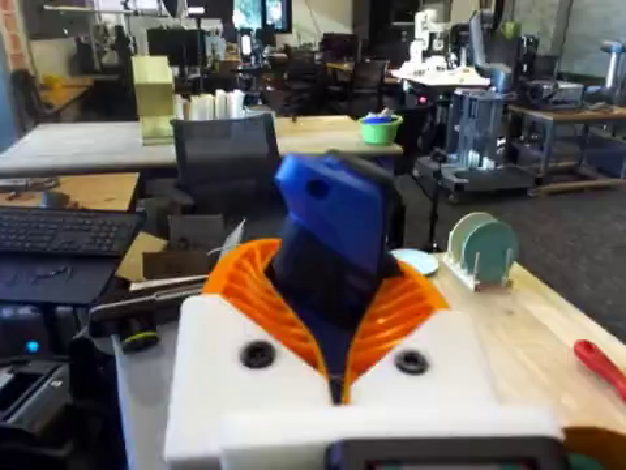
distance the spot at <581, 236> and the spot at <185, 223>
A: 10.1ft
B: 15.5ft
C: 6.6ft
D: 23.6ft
A
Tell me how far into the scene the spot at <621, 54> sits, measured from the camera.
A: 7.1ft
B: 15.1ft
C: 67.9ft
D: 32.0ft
B
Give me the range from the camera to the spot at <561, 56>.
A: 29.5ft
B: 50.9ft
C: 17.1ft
C
